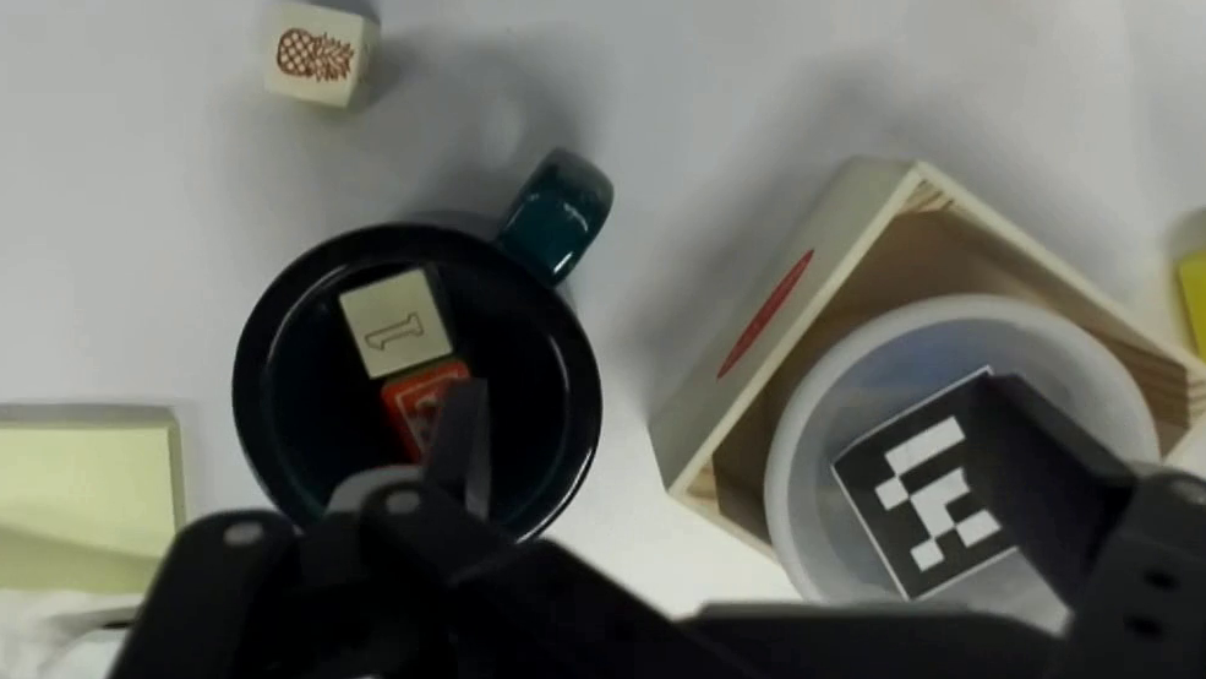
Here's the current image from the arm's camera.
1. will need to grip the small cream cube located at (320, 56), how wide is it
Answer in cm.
3.2 centimetres.
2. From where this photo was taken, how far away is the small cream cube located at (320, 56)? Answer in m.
0.291 metres.
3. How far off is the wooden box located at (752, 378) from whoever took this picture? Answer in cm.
28.0 centimetres.
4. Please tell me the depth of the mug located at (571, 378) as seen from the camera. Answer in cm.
26.0 centimetres.
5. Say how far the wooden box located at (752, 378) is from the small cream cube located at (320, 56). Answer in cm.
17.2 centimetres.
